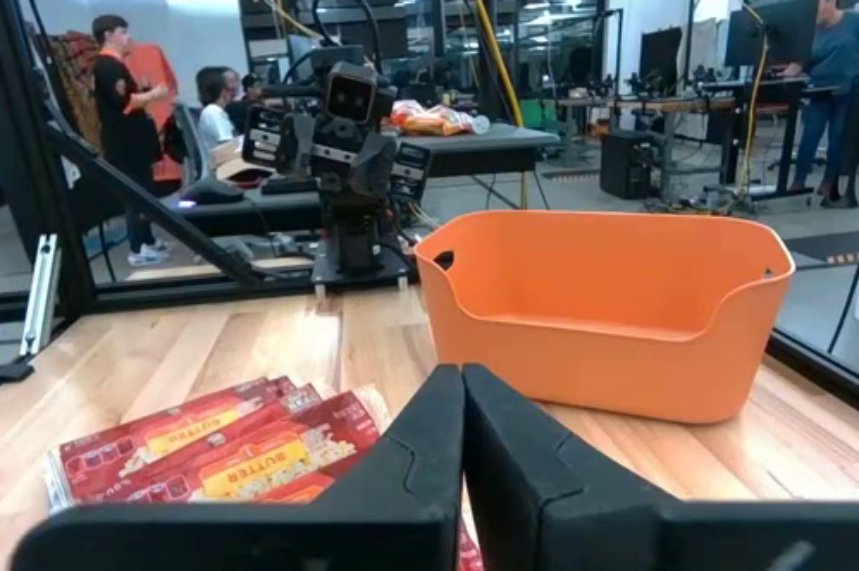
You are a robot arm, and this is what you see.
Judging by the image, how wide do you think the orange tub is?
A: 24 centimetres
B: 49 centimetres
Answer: A
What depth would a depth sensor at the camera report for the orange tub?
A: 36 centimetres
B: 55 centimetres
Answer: B
